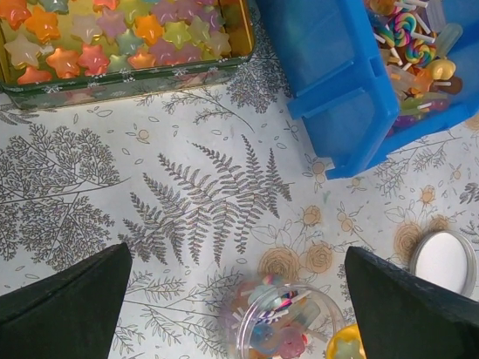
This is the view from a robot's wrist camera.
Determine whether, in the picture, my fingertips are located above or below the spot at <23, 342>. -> Above.
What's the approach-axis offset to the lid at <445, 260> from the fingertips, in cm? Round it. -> ~13 cm.
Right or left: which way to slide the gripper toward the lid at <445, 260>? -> Right.
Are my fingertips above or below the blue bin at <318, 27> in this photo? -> Below.
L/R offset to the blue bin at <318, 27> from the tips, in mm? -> Right 56 mm.
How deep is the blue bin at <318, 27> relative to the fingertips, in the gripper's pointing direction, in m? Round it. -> ~0.18 m.
